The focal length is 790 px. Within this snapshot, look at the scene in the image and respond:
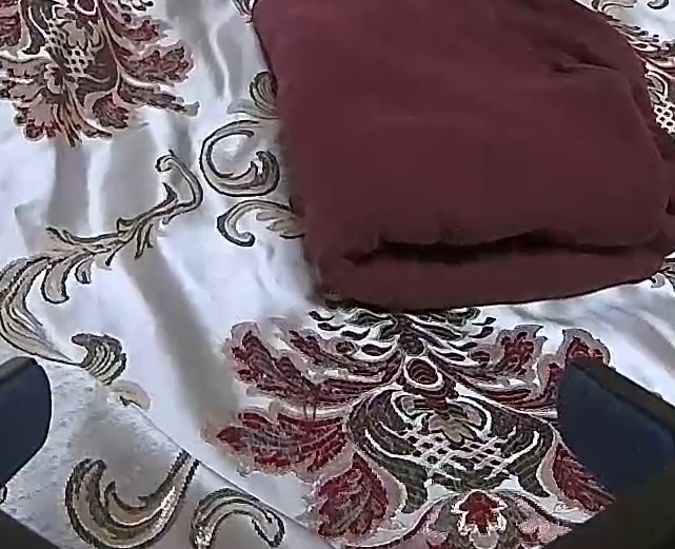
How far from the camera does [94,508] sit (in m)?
0.234

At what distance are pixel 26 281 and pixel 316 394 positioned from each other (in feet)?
0.449

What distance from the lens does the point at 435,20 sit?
0.461 meters

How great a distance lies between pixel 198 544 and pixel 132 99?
29.5cm

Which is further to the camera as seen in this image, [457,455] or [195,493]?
[457,455]

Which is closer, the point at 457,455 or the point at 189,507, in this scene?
the point at 189,507

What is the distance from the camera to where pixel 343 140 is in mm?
354

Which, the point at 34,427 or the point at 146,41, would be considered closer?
the point at 34,427

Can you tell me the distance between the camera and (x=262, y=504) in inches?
9.29

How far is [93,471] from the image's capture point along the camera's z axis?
0.242 m

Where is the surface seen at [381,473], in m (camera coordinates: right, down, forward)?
(0.016, 0.070, 0.273)

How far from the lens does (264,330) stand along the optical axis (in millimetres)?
320

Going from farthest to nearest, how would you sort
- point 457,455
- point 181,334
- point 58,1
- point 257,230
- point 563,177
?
point 58,1 > point 257,230 > point 563,177 > point 181,334 > point 457,455

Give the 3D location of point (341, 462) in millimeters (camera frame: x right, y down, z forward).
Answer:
(2, 67, 275)

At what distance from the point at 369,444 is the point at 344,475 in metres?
0.018

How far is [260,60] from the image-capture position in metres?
0.501

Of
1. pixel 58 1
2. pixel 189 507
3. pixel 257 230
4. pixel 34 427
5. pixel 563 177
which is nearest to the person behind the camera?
pixel 34 427

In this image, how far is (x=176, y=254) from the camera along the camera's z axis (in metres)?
0.352

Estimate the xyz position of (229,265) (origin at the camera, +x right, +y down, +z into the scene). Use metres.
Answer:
(-0.049, -0.004, 0.355)

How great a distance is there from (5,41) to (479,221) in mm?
270

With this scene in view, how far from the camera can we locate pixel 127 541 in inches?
8.93

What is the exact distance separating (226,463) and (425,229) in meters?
0.130

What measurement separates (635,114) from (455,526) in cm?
22.8
